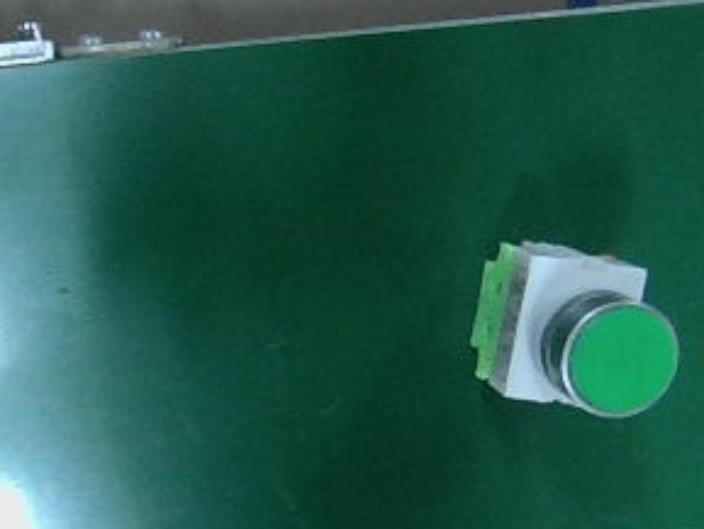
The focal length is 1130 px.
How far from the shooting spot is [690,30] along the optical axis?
0.322m

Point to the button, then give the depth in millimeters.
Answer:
(590, 349), 270 millimeters

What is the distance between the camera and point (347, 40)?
0.305 m

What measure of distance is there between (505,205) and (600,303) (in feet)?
0.176

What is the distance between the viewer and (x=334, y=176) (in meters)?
0.309

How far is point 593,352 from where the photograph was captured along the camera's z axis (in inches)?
10.63

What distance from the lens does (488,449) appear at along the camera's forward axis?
1.064 feet

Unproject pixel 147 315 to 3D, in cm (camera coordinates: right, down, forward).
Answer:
(-5.6, 1.4, 30.5)

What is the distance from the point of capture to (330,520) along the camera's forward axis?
0.319 metres

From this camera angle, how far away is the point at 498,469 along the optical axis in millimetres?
325

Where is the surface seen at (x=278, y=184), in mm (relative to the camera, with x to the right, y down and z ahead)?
(-20, -22, 307)

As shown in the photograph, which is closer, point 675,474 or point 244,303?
point 244,303

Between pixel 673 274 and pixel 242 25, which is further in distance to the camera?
pixel 242 25

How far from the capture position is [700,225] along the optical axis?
32.9cm

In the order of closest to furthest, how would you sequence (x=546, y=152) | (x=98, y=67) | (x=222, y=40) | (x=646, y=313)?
(x=646, y=313)
(x=98, y=67)
(x=546, y=152)
(x=222, y=40)

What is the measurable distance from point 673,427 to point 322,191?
0.400ft

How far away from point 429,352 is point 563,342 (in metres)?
0.054

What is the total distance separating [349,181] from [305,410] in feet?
0.212
